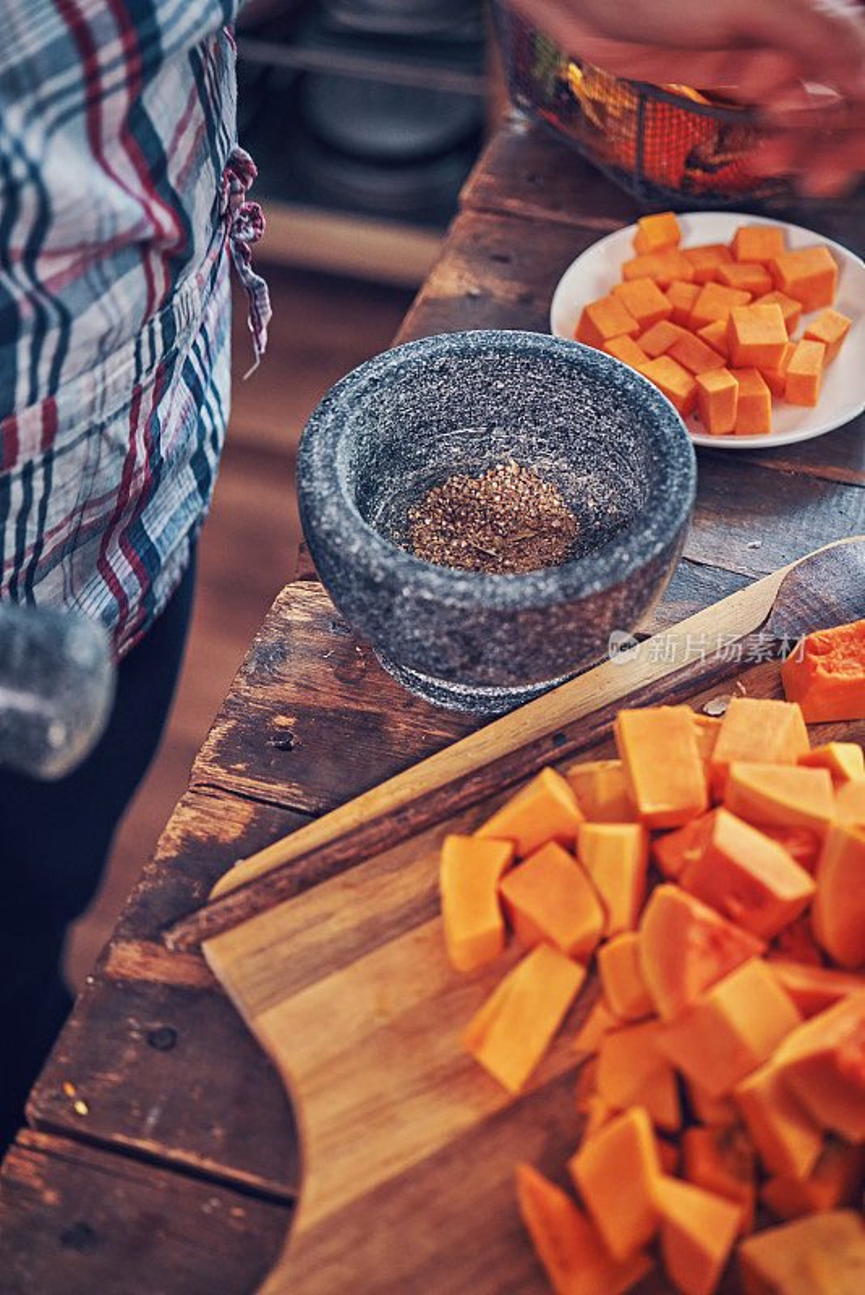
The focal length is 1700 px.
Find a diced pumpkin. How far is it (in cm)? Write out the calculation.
Pixel: (524, 1015)
Edge pixels: (488, 1070), (562, 954)
Apparent size = √((562 − 488)² + (1070 − 954)²) = 138 px
True size ≈ 4.4 cm
Distance from the camera = focal length × true size / apparent size = 1700 × 4.4 / 138 = 54.2 cm
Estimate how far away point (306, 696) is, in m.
0.65
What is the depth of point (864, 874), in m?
0.53
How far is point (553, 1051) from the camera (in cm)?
54.3
